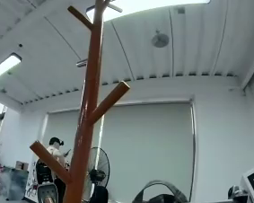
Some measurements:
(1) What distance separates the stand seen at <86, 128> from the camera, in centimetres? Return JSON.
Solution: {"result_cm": 23.2}
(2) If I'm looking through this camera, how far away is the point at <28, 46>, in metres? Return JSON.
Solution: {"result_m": 1.907}
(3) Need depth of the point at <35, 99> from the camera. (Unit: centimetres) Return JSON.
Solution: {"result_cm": 333.8}
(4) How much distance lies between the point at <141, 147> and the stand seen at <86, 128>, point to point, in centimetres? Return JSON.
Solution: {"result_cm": 246.1}
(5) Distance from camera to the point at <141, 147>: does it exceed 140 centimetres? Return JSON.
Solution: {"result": true}
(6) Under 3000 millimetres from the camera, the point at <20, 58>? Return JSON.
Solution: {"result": true}
